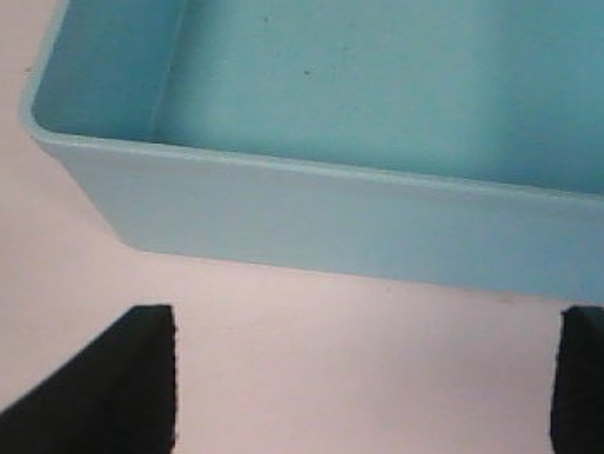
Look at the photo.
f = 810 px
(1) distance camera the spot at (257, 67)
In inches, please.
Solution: 14.7 inches
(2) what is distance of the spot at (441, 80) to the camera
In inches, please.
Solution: 14.5 inches
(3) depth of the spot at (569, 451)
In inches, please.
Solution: 4.3 inches
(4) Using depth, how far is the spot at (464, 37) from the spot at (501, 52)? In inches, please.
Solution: 0.7 inches
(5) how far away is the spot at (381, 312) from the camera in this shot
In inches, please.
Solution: 12.9 inches
